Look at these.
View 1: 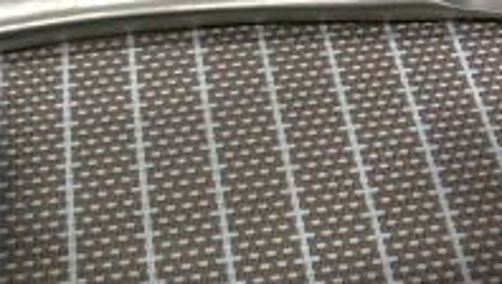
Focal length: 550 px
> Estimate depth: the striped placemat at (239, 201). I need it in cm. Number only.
9.9
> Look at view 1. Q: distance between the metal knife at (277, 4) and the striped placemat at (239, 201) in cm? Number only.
3.9
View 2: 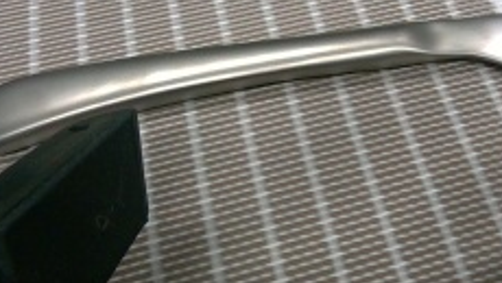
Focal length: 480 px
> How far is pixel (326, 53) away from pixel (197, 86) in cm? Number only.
3.4
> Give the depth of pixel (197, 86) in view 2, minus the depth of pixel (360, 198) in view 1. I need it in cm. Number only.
2.2
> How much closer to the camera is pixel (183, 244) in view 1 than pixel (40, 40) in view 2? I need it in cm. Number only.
4.5
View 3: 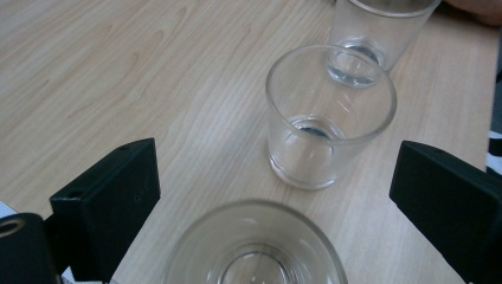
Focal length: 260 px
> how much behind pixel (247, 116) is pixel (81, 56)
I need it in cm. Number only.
4.7
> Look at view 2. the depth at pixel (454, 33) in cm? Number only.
11.9
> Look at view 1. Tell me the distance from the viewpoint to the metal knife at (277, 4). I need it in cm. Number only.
10.7
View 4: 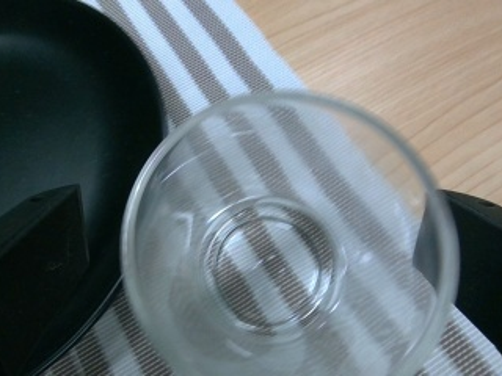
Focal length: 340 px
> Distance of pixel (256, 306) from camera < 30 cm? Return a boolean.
true
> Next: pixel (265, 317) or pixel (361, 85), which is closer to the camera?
pixel (265, 317)
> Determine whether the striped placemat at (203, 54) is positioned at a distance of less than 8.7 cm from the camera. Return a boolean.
false
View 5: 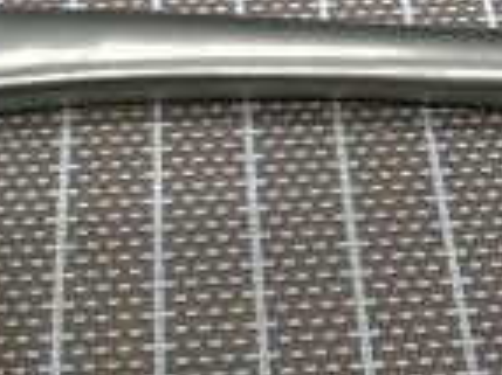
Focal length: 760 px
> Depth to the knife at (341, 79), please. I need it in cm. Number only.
10.8
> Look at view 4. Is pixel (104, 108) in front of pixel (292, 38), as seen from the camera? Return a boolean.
true
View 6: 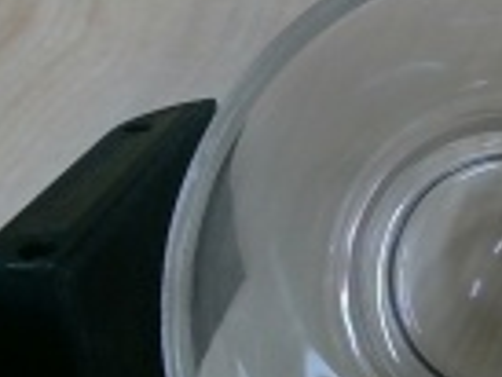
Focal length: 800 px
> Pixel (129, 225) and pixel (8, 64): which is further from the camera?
pixel (8, 64)
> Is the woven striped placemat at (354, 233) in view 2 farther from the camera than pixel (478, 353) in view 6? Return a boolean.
false
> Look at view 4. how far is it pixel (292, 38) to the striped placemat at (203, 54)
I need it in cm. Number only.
5.2
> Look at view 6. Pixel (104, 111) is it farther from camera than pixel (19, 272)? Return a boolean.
true
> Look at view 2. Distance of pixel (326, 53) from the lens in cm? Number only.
12.0
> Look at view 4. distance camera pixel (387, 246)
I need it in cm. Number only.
15.2
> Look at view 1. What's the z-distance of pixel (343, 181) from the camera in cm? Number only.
10.1
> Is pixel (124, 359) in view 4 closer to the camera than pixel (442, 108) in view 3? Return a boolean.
true
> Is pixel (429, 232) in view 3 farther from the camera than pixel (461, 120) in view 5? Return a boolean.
false
